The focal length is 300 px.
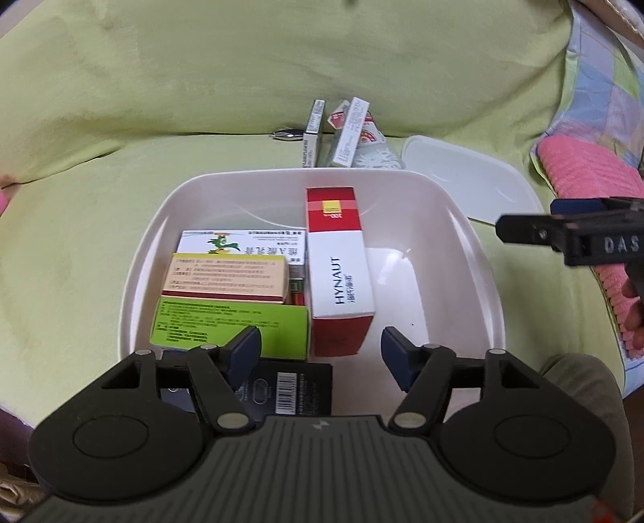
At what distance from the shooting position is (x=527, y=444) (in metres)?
0.04

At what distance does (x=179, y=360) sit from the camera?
3.61 inches

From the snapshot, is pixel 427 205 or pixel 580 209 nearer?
pixel 580 209

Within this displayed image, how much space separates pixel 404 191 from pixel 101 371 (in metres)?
0.41

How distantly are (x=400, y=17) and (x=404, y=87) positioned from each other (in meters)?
0.14

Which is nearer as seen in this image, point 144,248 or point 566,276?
point 144,248

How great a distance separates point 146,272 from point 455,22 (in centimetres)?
57.9

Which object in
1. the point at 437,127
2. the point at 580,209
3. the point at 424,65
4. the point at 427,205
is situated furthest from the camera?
the point at 437,127

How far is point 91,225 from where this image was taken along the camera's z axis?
40.9cm

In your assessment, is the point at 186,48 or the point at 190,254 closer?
the point at 190,254

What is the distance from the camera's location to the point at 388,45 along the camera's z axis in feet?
1.32

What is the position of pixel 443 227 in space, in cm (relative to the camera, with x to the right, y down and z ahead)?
(11.7, -3.4, 28.0)

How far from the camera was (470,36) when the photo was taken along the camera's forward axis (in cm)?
37.4

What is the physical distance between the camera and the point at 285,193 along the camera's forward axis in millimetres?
297

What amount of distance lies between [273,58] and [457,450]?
0.55 m

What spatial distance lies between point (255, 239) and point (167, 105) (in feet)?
1.40

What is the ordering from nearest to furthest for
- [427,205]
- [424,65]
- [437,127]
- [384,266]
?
[427,205] < [384,266] < [424,65] < [437,127]

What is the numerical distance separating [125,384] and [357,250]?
0.634 feet

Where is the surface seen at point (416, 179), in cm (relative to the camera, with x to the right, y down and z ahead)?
(9.2, -8.3, 28.5)

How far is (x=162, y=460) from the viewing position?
0.143ft

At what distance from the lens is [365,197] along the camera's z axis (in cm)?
30.6

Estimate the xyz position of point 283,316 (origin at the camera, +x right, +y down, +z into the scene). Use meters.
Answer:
(-0.029, 0.039, 0.212)

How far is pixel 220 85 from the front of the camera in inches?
17.97
